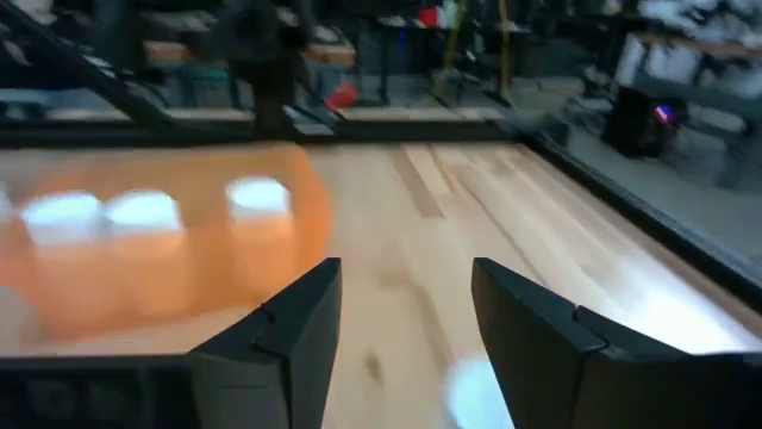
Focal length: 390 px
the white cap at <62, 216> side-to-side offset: Left by 188 mm.
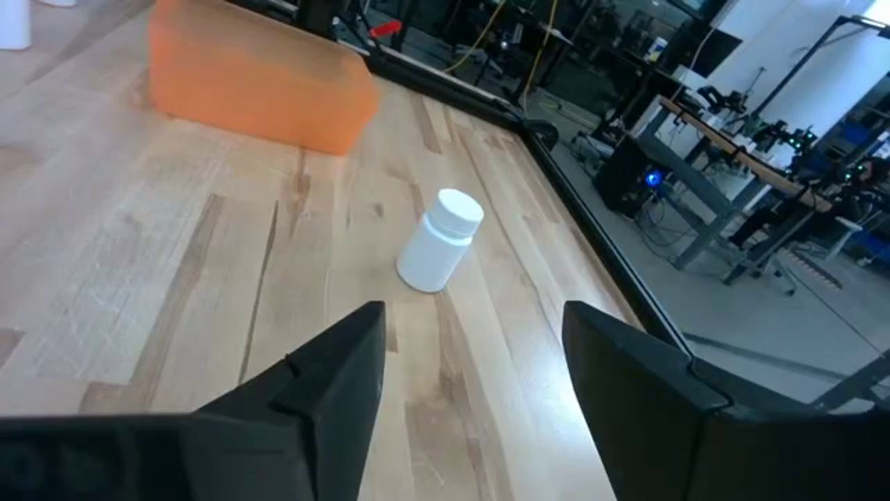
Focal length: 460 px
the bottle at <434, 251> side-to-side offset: Left by 16 mm.
